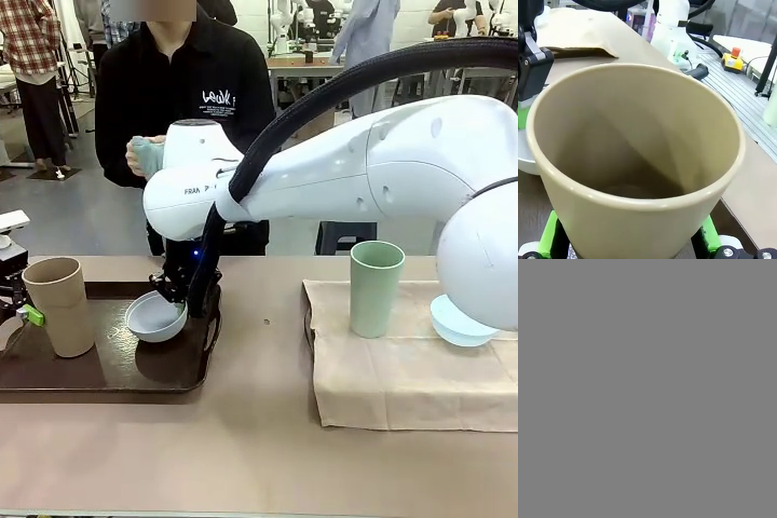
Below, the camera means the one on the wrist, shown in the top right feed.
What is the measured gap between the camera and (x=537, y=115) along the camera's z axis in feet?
0.28

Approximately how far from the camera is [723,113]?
101mm

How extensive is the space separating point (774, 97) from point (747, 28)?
3.02 m

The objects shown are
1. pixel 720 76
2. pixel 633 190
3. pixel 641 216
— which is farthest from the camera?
pixel 720 76

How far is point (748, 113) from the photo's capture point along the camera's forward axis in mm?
772

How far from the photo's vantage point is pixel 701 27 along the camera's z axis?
2.34 meters

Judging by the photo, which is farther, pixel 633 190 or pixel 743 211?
pixel 743 211

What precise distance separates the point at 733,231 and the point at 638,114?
0.561 ft

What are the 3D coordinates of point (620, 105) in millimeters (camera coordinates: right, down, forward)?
(-13, -12, 125)

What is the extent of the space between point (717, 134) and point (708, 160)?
1.4cm

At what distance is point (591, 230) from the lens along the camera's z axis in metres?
0.08

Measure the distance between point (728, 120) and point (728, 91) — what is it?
32.44 inches

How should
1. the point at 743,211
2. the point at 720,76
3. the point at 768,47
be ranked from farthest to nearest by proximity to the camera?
the point at 768,47 > the point at 720,76 > the point at 743,211

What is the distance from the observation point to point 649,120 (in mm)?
130

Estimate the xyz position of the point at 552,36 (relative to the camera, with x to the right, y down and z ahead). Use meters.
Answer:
(-0.241, -0.240, 0.594)

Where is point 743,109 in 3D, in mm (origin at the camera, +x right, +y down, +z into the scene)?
(309, -66, 788)

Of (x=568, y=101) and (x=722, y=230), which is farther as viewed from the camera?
(x=722, y=230)

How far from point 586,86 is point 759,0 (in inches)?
142.20

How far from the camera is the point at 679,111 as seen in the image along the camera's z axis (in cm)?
12.0

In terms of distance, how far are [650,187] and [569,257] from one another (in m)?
0.11

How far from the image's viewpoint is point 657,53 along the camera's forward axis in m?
0.63

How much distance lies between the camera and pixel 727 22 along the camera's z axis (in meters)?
3.48
